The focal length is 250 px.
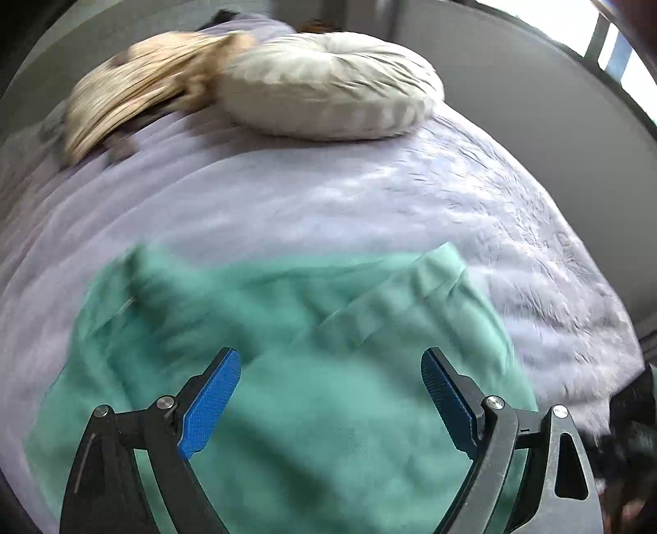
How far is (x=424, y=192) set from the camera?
24.0cm

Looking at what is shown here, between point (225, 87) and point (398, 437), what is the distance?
41.9cm

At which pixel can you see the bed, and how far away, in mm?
(328, 197), 228 mm

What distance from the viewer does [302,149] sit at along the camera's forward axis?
0.272 m

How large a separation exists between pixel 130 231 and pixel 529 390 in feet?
1.259

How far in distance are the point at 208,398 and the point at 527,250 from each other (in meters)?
0.290

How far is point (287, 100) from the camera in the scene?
233 mm

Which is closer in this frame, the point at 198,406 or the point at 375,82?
the point at 198,406

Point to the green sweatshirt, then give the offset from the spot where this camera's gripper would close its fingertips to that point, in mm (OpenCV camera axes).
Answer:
(311, 328), offset (-11, -3, 24)

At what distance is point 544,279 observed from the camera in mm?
182

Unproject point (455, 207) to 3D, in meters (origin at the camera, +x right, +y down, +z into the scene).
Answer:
(0.130, -0.073, 0.232)

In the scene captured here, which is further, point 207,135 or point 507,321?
point 207,135

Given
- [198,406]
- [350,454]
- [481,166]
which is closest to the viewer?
[198,406]

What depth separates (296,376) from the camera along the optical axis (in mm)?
140

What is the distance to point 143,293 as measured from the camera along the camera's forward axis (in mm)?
147

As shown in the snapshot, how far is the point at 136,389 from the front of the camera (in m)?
0.124

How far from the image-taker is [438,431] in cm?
12.5

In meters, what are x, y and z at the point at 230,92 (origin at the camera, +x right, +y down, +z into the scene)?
(-0.131, -0.246, 0.252)

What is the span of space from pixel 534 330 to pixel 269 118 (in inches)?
13.95
